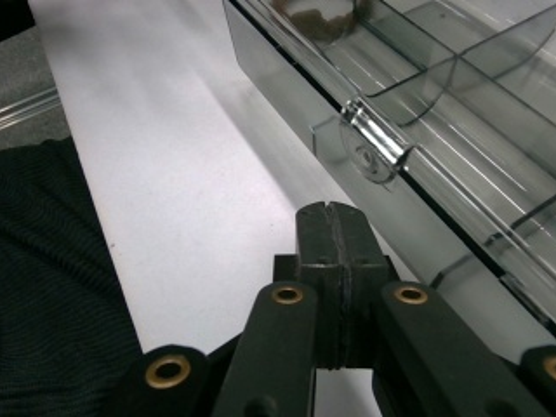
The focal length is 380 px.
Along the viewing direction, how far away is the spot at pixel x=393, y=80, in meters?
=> 0.162 meters
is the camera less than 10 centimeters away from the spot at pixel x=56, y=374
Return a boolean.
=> false
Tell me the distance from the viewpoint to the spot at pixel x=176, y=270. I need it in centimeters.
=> 12.6 centimeters
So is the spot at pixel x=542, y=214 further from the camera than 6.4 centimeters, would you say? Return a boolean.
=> true
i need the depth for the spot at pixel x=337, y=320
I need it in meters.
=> 0.073 meters
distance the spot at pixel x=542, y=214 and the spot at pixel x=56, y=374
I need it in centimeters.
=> 21.3 centimeters
